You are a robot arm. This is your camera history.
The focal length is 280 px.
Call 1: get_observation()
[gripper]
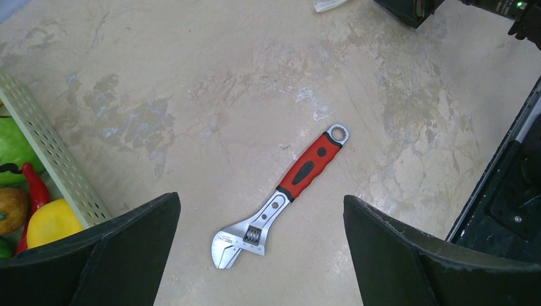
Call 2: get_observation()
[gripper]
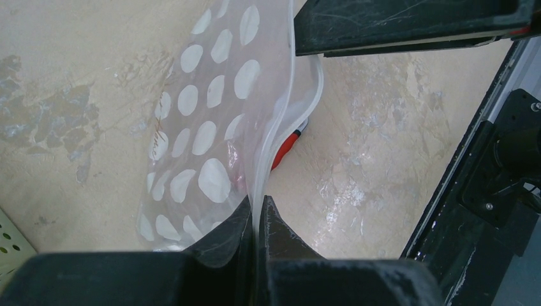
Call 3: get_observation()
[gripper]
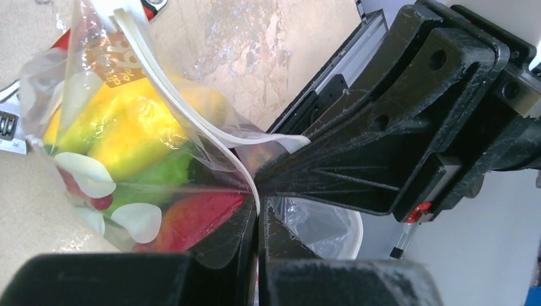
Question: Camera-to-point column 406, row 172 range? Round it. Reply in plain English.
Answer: 6 inches from the camera.

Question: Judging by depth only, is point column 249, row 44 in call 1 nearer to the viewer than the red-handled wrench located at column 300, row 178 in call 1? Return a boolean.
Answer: False

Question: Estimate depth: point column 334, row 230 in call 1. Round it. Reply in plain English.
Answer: I'd estimate 15 inches.

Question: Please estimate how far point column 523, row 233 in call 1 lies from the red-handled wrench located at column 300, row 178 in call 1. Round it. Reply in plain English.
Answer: I'd say 13 inches.

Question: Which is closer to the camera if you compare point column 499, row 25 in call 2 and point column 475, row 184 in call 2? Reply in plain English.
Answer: It looks like point column 499, row 25 in call 2 is nearer.

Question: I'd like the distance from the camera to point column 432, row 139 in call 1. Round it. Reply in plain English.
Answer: The depth is 16 inches.

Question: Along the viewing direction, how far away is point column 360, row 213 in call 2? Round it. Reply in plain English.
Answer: 14 inches or so.

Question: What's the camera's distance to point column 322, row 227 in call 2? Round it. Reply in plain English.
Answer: 13 inches.

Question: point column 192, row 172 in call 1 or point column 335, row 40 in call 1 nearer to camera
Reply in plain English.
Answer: Point column 192, row 172 in call 1, I think.

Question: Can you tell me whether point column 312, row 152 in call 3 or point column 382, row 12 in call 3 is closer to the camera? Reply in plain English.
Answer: Point column 312, row 152 in call 3.

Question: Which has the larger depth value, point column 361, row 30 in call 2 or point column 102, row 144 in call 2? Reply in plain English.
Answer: Looks like point column 102, row 144 in call 2.

